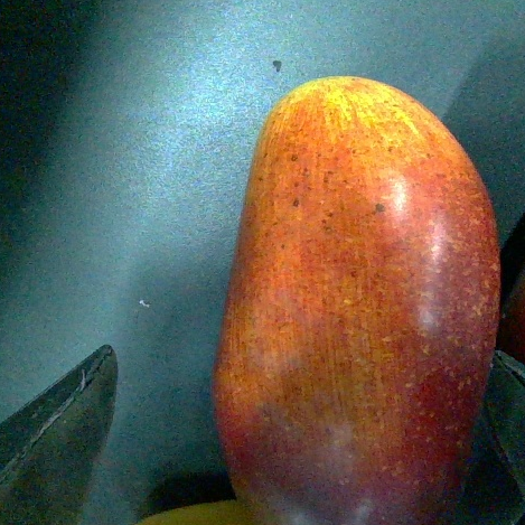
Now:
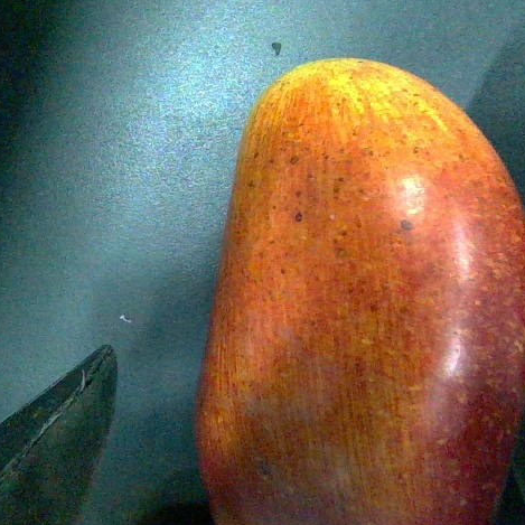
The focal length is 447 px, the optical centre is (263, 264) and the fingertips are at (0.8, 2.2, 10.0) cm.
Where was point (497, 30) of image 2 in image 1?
[470, 49]
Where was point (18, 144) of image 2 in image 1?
[52, 149]
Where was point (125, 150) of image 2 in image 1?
[146, 154]
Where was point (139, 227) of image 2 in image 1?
[157, 222]
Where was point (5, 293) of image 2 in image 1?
[37, 280]
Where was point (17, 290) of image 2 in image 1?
[48, 277]
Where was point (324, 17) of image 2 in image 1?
[318, 38]
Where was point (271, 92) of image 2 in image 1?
[280, 104]
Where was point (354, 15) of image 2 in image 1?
[344, 36]
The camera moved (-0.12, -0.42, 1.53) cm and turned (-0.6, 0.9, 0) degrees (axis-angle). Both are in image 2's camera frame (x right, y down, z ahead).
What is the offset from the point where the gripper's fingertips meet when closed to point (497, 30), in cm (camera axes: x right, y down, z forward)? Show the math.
In image 1: (470, 49)
Lens distortion: small
Corrected for the turn = (470, 49) rotated by (0.6, -0.9, 0) degrees = (463, 45)
Parallax in x = 463 - 497 = -34 px
Pixels from centre = 463 - 263 = 200 px
Depth = (focal length · move right - pixels from centre · move ahead) / parallax = (447 · (-0.12) - 200 · 1.53) / (-34) = (-53.64 - 306) / (-34) = -359.64 / (-34) = 10.6 cm
Right of the camera = (x - centre x) · depth / focal length = (497 - 263) · 10.6 / 447 = 5.5 cm
Down from the camera = (y - centre y) · depth / focal length = (30 - 264) · 10.6 / 447 = -5.5 cm
From the fingertips = (right, down, depth) - fingertips = (5.5, -5.5, 10.6) - (0.8, 2.2, 10.0) = (4.7, -7.7, 0.6) cm
Between the fingers? no
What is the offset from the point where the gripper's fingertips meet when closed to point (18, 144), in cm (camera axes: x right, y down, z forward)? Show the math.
In image 1: (52, 149)
Lens distortion: small
Corrected for the turn = (52, 149) rotated by (0.6, -0.9, 0) degrees = (43, 143)
Parallax in x = 43 - 18 = 25 px
Pixels from centre = 43 - 263 = -220 px
Depth = (focal length · move right - pixels from centre · move ahead) / parallax = (447 · (-0.12) - (-220) · 1.53) / 25 = (-53.64 - (-336.6)) / 25 = 282.96 / 25 = 11.3 cm
Right of the camera = (x - centre x) · depth / focal length = (18 - 263) · 11.3 / 447 = -6.2 cm
Down from the camera = (y - centre y) · depth / focal length = (144 - 264) · 11.3 / 447 = -3.0 cm
From the fingertips = (right, down, depth) - fingertips = (-6.2, -3.0, 11.3) - (0.8, 2.2, 10.0) = (-7.0, -5.2, 1.3) cm
Between the fingers? no
